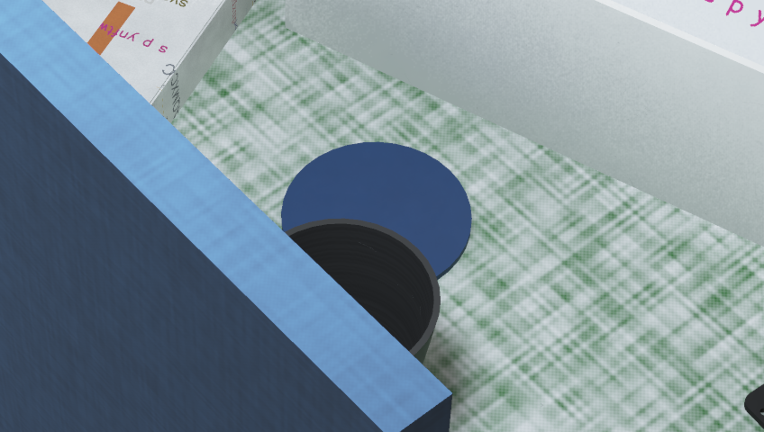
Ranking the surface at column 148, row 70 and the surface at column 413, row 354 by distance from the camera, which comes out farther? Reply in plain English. That would be the surface at column 148, row 70.
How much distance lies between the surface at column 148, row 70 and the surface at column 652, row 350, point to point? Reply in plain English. approx 29.5 cm
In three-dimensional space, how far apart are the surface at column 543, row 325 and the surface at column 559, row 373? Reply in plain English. Straight line: 2.9 cm.
